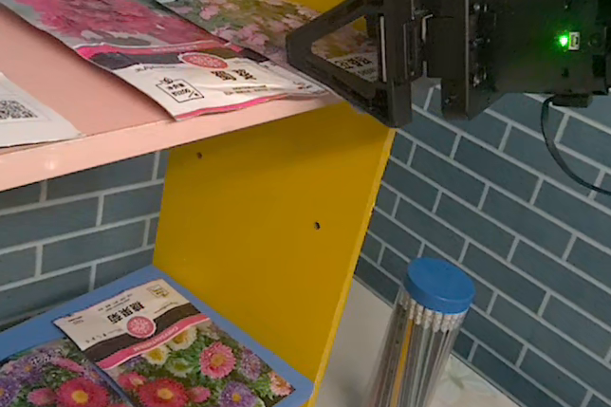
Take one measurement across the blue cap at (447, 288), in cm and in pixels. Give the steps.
Actual size ≈ 6.6 cm
Edges: (406, 272), (472, 299)
Apparent size = sqrt((472 - 406)^2 + (299 - 272)^2) = 71 px
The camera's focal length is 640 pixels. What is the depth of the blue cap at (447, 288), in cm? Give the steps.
Depth = focal length * actual size / apparent size = 640 * 6.6 / 71 = 59.5 cm
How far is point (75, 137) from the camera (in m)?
0.222
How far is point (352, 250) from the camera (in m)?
0.489
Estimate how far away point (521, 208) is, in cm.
82.1
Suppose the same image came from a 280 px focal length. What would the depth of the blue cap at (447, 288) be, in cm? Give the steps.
Depth = focal length * actual size / apparent size = 280 * 6.6 / 71 = 26.0 cm
